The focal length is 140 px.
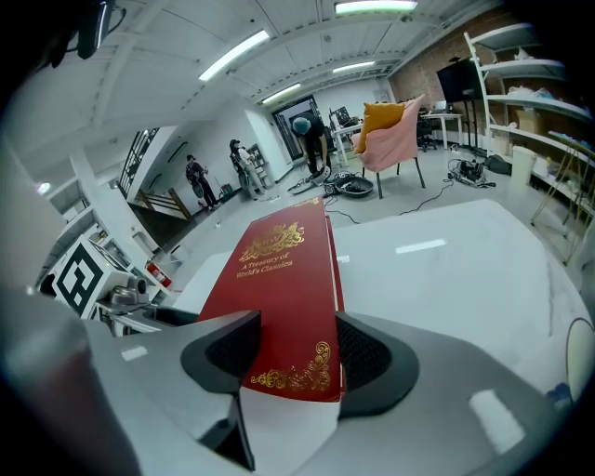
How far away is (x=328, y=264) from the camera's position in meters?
0.111

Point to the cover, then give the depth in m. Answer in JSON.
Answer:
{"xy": [280, 298], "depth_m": 0.108}

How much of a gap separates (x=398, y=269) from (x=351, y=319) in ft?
0.638

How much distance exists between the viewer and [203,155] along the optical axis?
356.6 centimetres

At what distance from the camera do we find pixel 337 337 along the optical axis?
0.078m

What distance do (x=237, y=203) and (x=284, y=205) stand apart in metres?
2.226

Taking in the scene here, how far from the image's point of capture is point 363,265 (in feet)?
0.814

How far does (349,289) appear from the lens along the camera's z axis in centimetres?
22.4

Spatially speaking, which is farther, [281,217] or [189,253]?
[189,253]

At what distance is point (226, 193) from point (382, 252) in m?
4.998

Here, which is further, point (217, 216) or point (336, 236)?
point (217, 216)

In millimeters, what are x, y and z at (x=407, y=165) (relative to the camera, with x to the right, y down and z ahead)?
(1655, -1172, 1637)

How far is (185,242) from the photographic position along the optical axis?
7.188ft

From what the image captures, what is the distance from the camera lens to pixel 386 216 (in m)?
0.986

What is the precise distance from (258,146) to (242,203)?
1700mm

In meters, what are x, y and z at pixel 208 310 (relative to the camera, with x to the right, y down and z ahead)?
(-0.087, 0.065, 0.117)

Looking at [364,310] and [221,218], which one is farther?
[221,218]

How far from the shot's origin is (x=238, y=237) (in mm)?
1812
